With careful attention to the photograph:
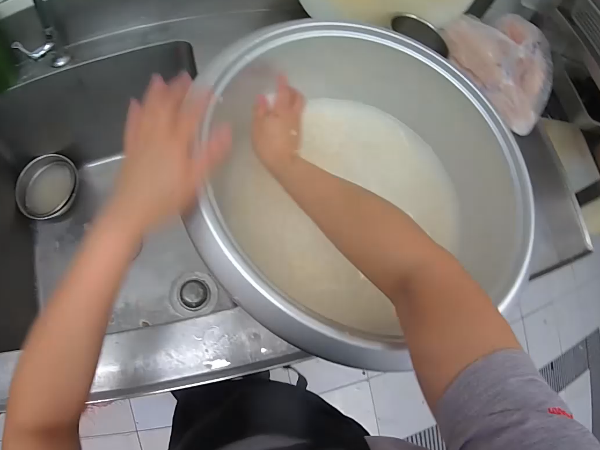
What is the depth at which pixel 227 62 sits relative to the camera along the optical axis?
1.252ft

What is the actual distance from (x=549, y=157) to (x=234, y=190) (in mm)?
729

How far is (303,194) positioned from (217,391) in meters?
0.262

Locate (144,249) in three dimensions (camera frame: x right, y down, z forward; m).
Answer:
(-0.351, 0.050, 0.752)

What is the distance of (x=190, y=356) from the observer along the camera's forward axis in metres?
0.423

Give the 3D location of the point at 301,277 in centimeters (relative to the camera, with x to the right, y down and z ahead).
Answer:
(0.2, 6.8, 45.8)

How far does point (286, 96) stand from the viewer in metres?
0.446

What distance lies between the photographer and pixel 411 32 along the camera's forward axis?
0.583 meters

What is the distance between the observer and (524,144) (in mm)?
681

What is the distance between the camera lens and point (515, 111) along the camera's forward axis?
2.070ft

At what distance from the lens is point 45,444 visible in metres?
0.170

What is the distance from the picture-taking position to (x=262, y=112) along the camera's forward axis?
43.8cm

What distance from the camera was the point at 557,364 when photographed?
4.763ft

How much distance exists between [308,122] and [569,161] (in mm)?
749

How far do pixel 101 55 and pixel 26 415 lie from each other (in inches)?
25.61

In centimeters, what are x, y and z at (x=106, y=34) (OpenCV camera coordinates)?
(-36.5, -39.7, 56.1)
